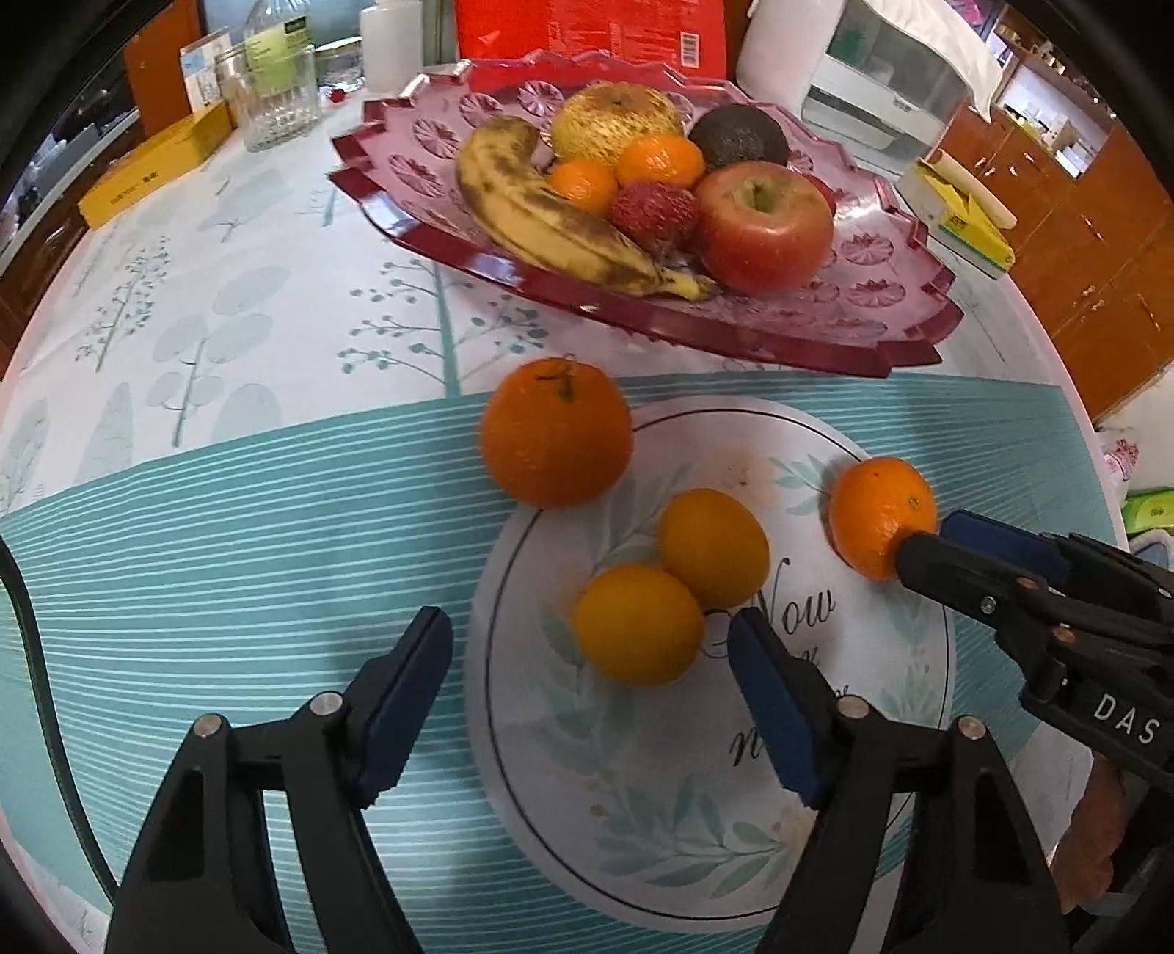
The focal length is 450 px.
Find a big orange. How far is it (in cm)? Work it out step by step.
Position in the image: (556, 425)
Endpoints: (480, 442), (631, 423)
Span in the image = sqrt((631 - 480)^2 + (442 - 423)^2) = 152 px
Actual span: about 4.3 cm
Depth = focal length * actual span / span in the image = 450 * 4.3 / 152 = 12.7 cm
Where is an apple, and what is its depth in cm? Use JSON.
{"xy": [764, 227], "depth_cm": 14.4}
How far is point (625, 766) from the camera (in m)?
0.12
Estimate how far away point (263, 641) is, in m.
0.12
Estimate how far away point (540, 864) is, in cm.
10.3
